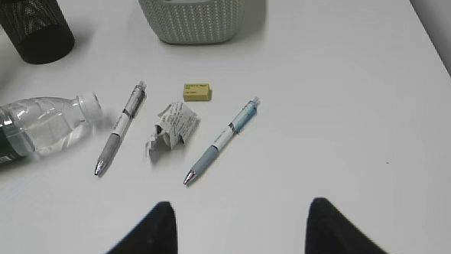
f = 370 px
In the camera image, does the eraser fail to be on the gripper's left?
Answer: No.
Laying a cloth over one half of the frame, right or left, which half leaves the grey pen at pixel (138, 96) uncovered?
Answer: Right.
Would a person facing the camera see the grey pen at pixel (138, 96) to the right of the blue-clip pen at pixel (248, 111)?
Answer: Yes.
